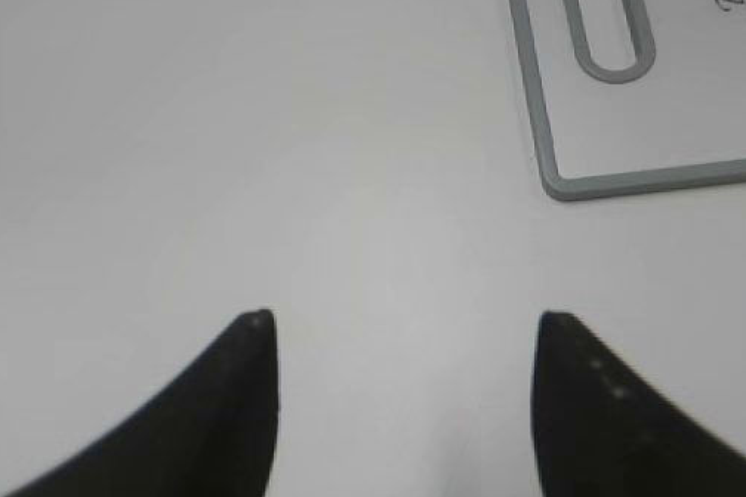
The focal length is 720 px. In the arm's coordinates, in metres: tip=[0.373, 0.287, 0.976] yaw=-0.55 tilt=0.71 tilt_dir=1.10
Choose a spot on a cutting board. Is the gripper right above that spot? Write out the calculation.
Cutting board: at (739, 88)
Spot straight below the gripper: (430, 415)
Offset right in the picture ≈ 0.153 m
Offset up in the picture ≈ 0.154 m
Picture right, in the arm's axes = (cos(yaw), sin(yaw)) = (cos(-0.55), sin(-0.55)) = (0.853, -0.523)
Picture up, in the arm's axes = (-sin(yaw), cos(yaw)) = (0.523, 0.853)
Move = offset right × picture right + offset up × picture up = 0.153 × (0.853, -0.523) + 0.154 × (0.523, 0.853) = (0.211, 0.051) m
New position = tip + move = (0.373, 0.287) + (0.211, 0.051) = (0.584, 0.338) m
Length of the move = √(0.211² + 0.051²) = 0.217 m
Lined up (within 0.02 m)? 0.217 ≥ 0.02, so no
